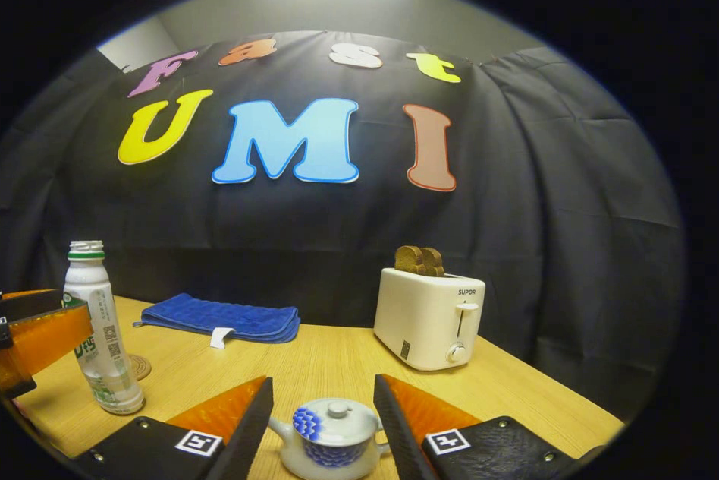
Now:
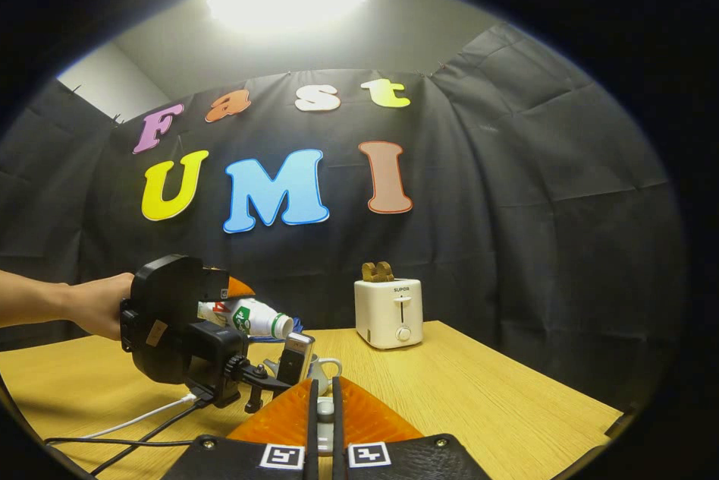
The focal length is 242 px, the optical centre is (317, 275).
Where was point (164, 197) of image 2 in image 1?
[147, 137]
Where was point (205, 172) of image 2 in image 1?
[204, 111]
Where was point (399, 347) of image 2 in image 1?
[443, 369]
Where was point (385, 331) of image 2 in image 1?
[434, 347]
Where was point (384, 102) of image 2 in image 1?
[431, 73]
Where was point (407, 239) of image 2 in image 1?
[444, 225]
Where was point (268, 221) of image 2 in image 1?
[273, 173]
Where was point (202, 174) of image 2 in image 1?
[199, 113]
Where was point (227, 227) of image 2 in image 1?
[216, 176]
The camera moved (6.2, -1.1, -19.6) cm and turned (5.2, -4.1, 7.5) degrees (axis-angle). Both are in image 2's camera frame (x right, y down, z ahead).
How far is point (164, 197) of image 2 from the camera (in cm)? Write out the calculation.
Same point in image 1: (147, 137)
Lens distortion: too large to triangulate
Depth by eye ≈ 73.2 cm
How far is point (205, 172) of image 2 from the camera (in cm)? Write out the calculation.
Same point in image 1: (204, 111)
Lens distortion: too large to triangulate
Depth by eye ≈ 75.3 cm
